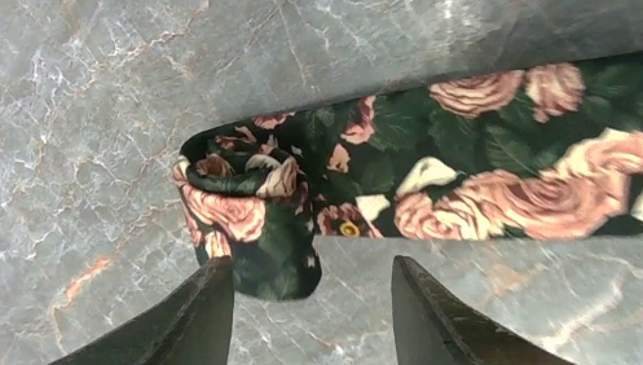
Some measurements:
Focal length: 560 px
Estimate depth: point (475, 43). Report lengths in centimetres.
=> Roughly 15.6 cm.
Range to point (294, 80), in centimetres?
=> Estimated at 18.6 cm.
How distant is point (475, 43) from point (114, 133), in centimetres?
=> They're about 15.1 cm apart.
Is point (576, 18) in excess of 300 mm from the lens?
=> no
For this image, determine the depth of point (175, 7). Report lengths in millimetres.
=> It's about 195 mm away.
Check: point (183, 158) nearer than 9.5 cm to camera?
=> no
